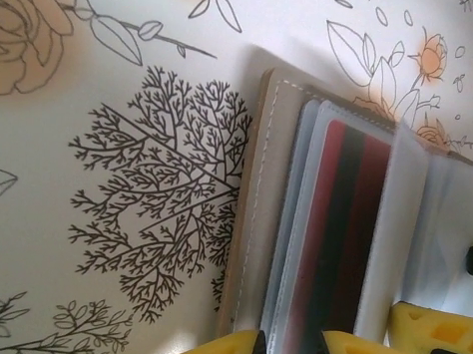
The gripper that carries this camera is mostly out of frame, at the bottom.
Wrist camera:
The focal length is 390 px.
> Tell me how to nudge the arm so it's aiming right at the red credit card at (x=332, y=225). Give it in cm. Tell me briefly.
Move 1.2cm right and 1.6cm up.
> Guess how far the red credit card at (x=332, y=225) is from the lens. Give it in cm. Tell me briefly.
That's 11.6cm.
